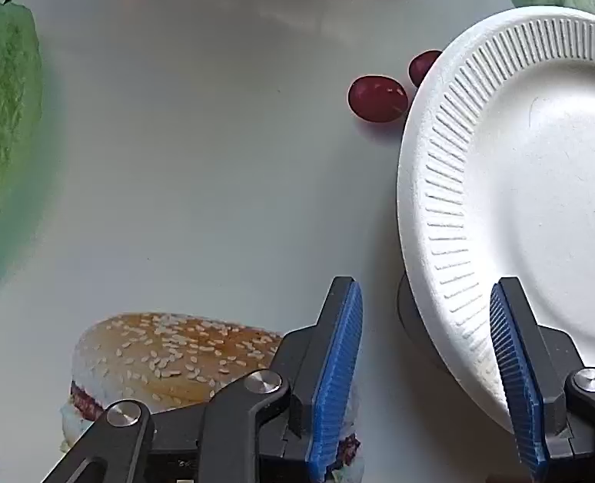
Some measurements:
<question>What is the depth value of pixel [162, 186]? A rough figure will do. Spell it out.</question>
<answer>One hundred forty-four millimetres.</answer>
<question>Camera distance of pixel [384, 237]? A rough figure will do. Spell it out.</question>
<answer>One hundred forty-seven millimetres.</answer>
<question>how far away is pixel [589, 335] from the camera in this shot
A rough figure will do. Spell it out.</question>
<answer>One hundred thirty-nine millimetres.</answer>
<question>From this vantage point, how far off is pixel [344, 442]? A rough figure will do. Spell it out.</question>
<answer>One hundred thirty-six millimetres.</answer>
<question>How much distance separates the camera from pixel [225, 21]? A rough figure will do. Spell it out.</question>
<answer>One hundred fifty-four millimetres.</answer>
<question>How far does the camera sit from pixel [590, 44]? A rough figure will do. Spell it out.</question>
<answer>One hundred fifty-three millimetres.</answer>
